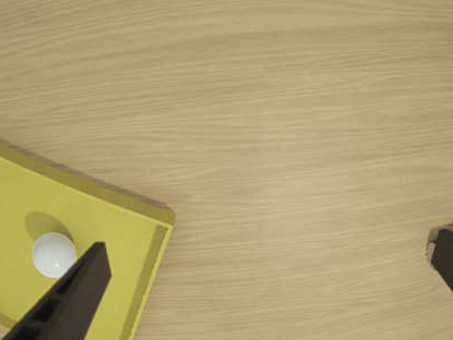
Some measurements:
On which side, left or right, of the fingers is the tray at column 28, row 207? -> left
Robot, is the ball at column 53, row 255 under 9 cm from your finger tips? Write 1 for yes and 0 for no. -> 0
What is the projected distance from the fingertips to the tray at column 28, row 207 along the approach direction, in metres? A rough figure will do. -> 0.14
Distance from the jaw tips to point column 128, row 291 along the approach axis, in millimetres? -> 142
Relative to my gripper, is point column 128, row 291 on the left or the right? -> left
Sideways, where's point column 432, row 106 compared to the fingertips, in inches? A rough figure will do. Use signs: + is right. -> 5
